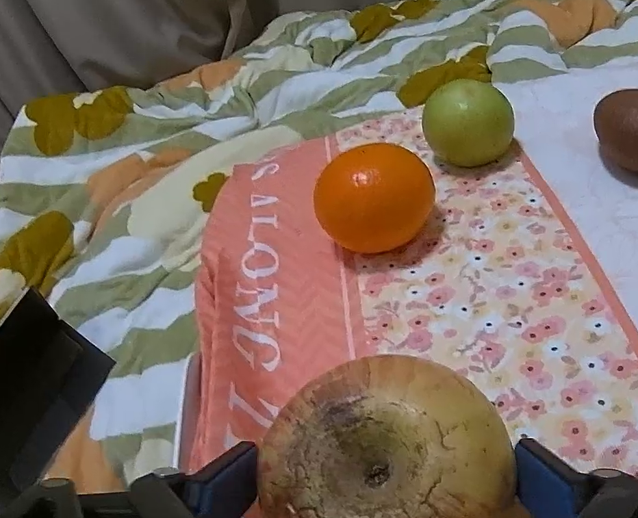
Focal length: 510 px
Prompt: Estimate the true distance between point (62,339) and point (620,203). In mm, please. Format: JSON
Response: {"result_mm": 695}

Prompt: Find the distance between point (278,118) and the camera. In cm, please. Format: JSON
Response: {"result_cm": 90.6}

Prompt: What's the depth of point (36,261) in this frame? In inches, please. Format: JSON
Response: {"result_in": 31.8}

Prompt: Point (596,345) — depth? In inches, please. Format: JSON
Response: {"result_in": 6.9}

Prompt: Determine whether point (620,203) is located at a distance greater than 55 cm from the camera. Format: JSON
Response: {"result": false}

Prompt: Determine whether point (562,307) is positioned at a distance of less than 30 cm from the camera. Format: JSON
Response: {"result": true}

